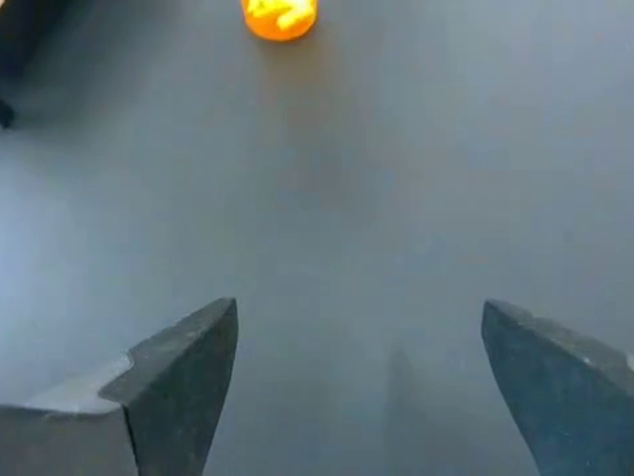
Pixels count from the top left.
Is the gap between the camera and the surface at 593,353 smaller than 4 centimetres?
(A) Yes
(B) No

B

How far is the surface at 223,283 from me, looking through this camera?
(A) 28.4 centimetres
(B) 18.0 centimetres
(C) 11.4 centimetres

B

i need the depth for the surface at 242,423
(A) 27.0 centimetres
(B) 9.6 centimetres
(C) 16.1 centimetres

C

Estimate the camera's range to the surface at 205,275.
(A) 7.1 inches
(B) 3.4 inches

A

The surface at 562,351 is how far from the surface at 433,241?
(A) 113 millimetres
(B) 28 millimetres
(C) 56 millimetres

A

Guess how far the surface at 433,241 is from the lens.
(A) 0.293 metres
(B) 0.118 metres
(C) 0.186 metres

C

